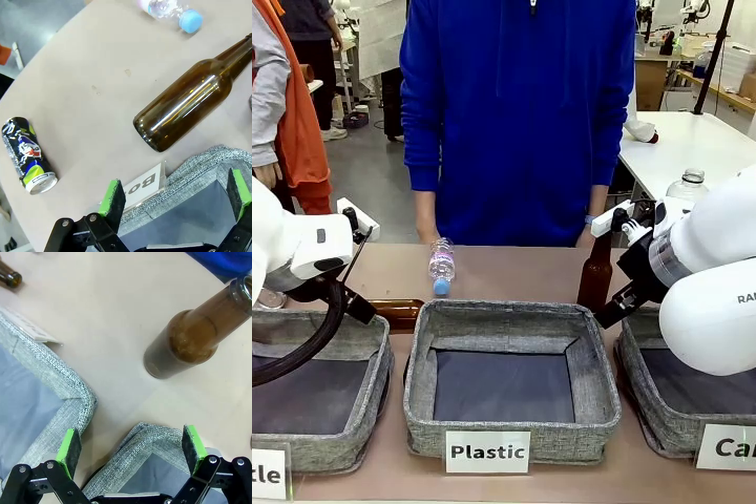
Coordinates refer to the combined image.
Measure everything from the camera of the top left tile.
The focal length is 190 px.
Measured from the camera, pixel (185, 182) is 0.159 m away.
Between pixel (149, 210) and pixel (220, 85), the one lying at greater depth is pixel (149, 210).
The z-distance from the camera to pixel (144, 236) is 0.232 m.
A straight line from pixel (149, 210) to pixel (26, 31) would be 1.932 m long.
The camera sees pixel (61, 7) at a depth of 1.405 m.
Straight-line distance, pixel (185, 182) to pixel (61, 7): 1.785 m.
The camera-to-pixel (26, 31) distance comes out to 1.520 m.
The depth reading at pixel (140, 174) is 0.251 m.
